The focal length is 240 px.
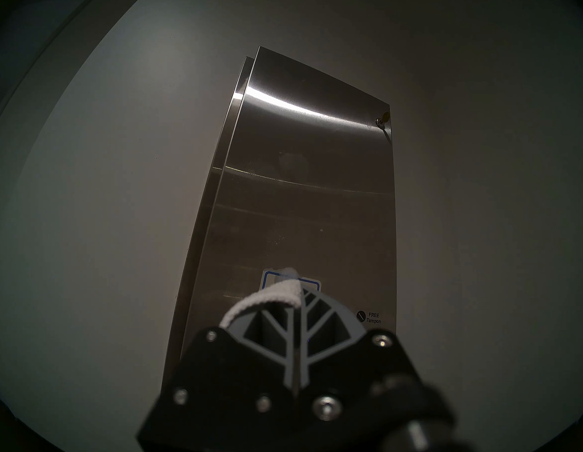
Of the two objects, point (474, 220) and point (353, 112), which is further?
point (474, 220)

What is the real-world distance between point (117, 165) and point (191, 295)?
224 mm

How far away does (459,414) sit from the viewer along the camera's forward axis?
1.417ft

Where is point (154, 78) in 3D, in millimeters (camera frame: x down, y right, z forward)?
(-258, -241, 383)

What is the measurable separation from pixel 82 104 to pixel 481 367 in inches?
37.83

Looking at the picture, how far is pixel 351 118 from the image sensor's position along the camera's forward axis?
0.449 metres

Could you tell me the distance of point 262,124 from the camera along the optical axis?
0.372 m

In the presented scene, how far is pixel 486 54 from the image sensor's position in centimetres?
54.8

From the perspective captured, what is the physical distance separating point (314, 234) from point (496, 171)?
0.517 metres

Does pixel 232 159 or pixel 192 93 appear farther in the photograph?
pixel 192 93

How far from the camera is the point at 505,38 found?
48.8cm

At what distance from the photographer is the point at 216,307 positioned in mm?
282

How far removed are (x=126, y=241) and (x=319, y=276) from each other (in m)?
0.269

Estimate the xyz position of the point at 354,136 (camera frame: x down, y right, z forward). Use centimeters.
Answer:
(-16.7, 11.7, 43.8)

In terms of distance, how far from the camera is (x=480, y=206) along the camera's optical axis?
0.547 meters

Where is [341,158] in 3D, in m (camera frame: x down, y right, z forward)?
(-0.117, 0.088, 0.413)

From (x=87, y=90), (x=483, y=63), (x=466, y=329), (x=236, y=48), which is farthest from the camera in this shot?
(x=483, y=63)

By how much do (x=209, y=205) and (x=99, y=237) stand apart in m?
0.154

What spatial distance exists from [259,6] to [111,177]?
21.93 inches

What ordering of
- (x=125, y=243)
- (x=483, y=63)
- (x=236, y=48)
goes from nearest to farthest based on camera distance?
(x=125, y=243), (x=236, y=48), (x=483, y=63)

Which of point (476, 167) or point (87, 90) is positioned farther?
point (476, 167)

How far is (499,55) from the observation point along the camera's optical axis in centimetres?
51.2

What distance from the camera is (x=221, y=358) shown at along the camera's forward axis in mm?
72
